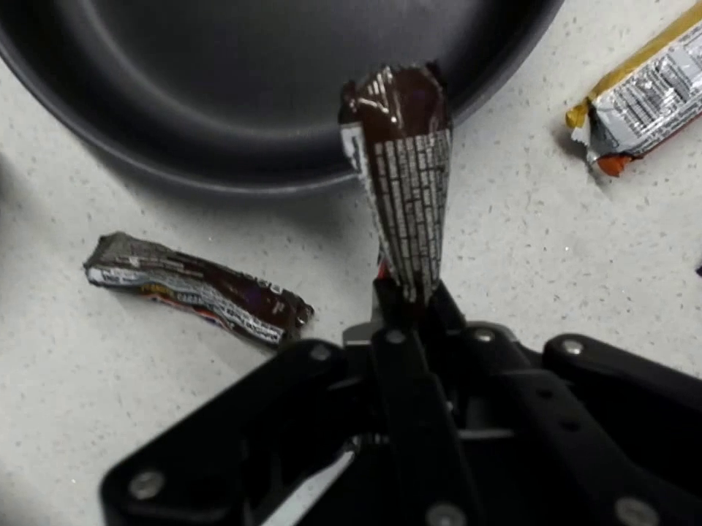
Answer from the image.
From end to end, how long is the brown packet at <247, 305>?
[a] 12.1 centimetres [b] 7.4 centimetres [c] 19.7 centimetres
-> a
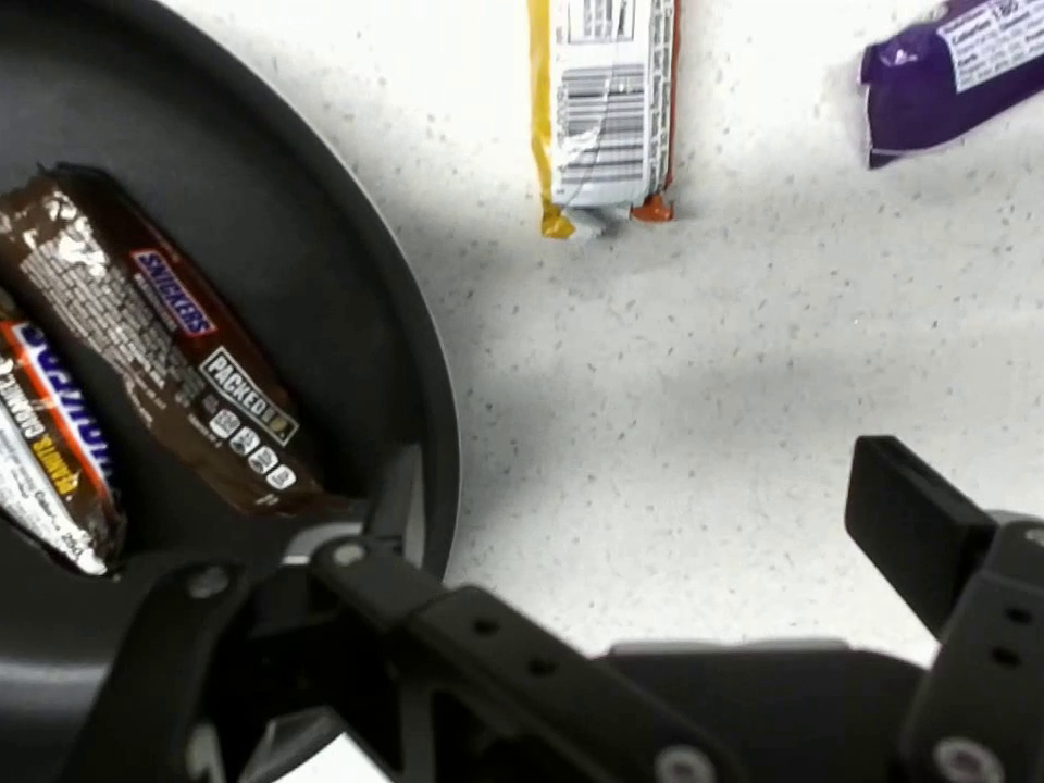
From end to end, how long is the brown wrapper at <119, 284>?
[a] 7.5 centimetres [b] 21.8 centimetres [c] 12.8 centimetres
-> c
